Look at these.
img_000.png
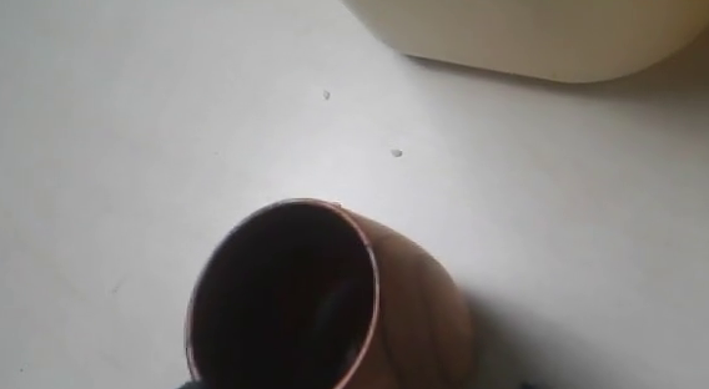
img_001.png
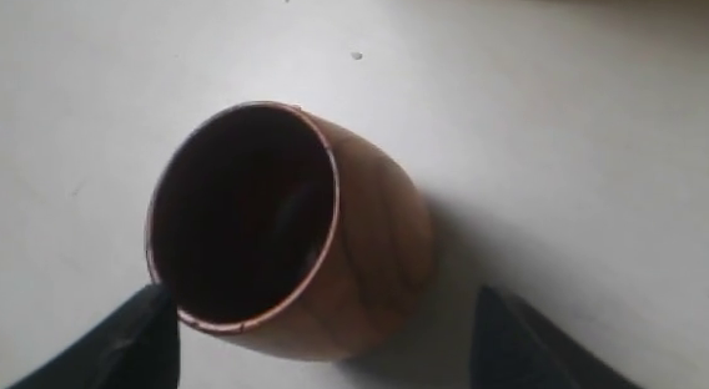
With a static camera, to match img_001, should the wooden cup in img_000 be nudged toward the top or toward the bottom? toward the top
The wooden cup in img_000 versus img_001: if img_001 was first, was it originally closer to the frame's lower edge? no
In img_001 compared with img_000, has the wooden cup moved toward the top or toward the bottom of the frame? toward the top
